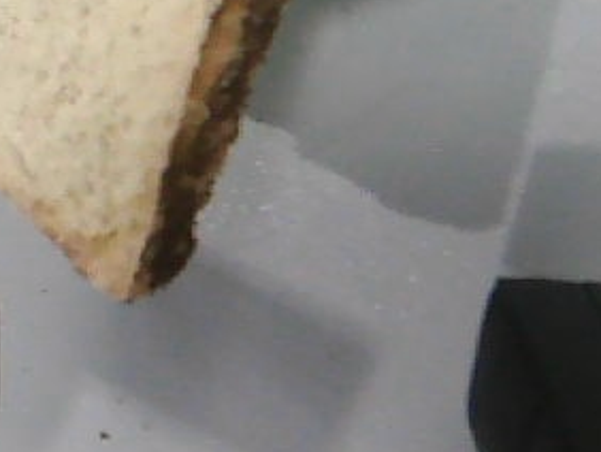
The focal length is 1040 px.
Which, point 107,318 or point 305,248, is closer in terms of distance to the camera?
point 305,248

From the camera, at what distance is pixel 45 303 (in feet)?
0.692

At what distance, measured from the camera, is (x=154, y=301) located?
198 mm

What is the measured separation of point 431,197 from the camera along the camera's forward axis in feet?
0.543

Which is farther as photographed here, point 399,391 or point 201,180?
point 399,391

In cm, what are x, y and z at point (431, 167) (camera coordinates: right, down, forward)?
(2.0, -0.9, 16.4)

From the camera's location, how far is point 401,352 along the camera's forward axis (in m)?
0.176

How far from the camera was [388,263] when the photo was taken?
172 mm

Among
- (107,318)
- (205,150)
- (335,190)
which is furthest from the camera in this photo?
(107,318)

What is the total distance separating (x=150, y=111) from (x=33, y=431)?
110mm

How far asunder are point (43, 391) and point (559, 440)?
146mm

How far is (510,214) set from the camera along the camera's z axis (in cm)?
16.1

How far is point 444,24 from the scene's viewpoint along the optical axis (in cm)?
15.6

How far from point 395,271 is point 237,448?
0.050 m

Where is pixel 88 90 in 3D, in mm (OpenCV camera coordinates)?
(-29, -18, 141)

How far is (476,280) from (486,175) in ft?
0.057

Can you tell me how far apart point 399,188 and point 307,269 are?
23mm

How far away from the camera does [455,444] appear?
0.578 ft

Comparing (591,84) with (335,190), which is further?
(335,190)

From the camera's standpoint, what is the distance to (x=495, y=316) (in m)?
0.113

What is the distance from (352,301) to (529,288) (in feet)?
0.216

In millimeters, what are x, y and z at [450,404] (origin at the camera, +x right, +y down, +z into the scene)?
(24, 28, 174)

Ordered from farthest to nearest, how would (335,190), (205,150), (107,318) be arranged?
1. (107,318)
2. (335,190)
3. (205,150)
